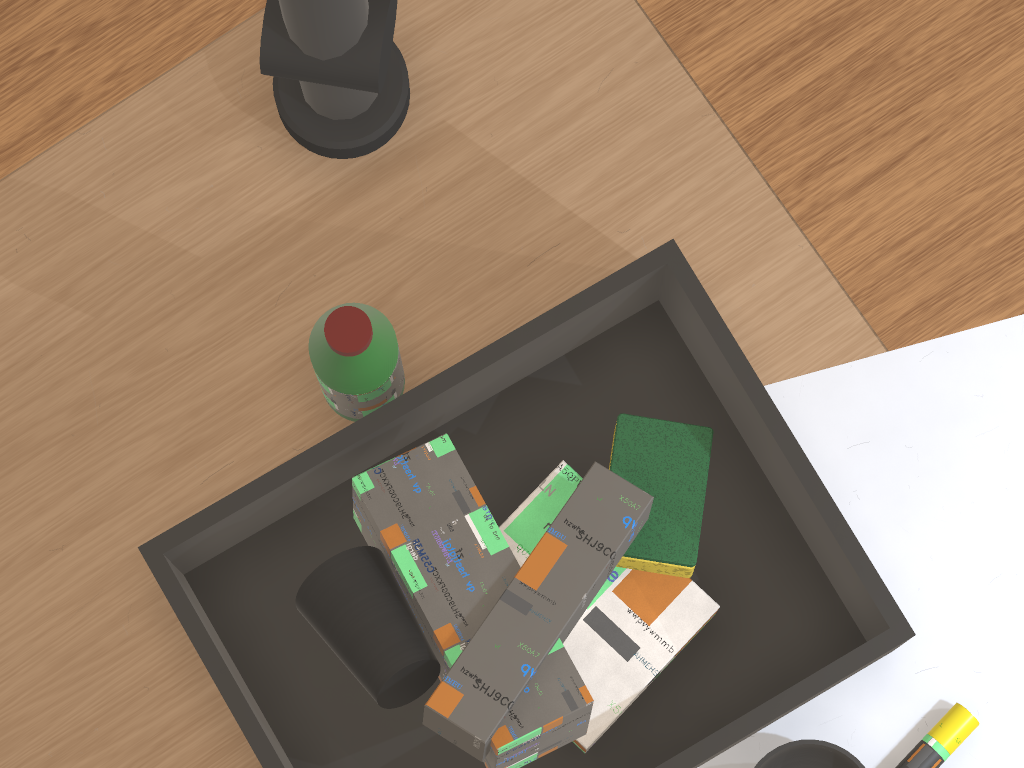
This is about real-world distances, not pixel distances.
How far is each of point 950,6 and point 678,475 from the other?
1.04m

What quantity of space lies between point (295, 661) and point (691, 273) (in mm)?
376

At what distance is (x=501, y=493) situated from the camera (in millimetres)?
2012

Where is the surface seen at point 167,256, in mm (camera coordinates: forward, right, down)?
(2045, -239, -88)

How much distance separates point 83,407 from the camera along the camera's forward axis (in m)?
2.03

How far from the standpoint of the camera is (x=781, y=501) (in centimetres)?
201.0

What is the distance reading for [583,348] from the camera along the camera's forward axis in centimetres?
202.9

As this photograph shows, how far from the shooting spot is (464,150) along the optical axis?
2.06m

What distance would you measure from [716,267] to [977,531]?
25.4cm

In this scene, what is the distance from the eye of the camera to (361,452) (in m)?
1.95

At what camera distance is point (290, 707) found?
198.6cm

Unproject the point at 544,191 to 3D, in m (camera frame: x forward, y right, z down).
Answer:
(2.053, 0.023, -0.134)

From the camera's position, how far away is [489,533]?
1882 millimetres

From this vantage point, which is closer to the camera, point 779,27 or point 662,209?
point 662,209

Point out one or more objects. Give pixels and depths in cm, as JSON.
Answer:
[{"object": "bottle", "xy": [356, 359], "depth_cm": 187.0}]

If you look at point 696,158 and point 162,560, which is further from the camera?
point 696,158

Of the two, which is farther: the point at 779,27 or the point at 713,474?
the point at 779,27

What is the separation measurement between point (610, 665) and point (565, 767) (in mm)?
90
